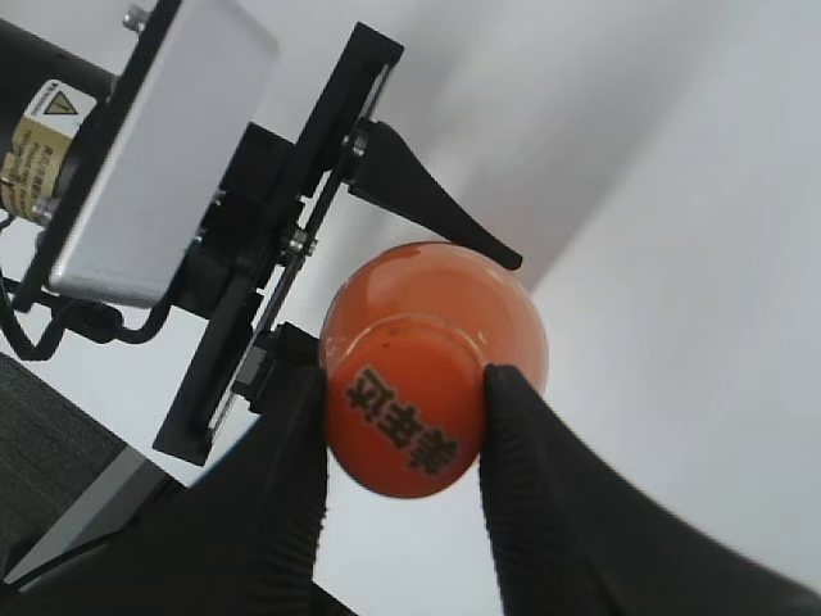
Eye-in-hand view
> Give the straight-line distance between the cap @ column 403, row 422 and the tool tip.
1.0 centimeters
